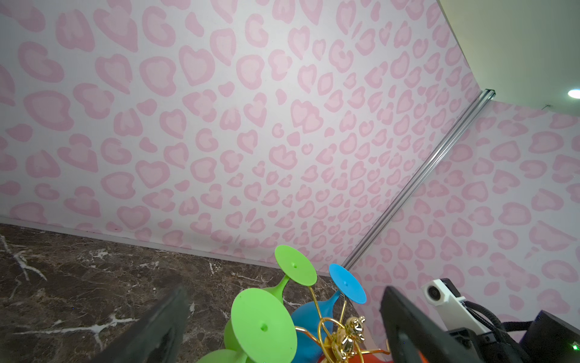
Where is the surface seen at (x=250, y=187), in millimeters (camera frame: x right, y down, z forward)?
(-97, 16, 628)

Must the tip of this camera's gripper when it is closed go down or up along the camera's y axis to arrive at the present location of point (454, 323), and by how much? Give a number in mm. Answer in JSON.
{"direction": "down", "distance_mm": 160}

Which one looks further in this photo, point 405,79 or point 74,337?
point 405,79

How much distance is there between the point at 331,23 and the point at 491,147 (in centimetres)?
72.1

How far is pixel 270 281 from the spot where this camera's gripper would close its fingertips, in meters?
0.675

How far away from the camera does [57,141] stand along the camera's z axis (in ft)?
1.355

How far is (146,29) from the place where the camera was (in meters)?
0.387

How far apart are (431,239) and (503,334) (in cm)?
58.2

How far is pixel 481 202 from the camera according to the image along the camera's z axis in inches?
27.96

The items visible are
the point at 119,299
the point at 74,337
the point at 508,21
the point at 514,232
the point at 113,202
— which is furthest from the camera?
the point at 514,232

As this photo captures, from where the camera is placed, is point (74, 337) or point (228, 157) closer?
point (74, 337)

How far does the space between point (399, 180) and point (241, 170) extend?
2.226ft

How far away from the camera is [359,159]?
29.03 inches

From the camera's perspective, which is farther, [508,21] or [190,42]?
[508,21]

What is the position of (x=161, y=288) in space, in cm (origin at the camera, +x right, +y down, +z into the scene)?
(-28.9, 23.9, 48.6)

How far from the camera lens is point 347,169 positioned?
29.16 inches

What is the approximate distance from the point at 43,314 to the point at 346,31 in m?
0.833

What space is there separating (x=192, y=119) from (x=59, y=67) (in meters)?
0.231

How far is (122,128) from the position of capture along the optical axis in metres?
0.443

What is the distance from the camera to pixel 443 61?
670mm

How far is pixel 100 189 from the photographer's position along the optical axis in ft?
1.577

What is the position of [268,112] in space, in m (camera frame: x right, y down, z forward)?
(-0.037, -0.174, 0.547)

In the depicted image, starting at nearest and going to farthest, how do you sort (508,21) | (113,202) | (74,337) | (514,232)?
(74,337) < (113,202) < (508,21) < (514,232)

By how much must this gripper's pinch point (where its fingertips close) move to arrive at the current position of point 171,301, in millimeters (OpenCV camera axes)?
(-44, -6, -12)

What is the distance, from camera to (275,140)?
590mm

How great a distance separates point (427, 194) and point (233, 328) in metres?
0.929

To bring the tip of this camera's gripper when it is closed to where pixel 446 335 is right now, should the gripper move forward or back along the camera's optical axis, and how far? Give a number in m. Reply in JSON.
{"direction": "back", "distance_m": 0.031}
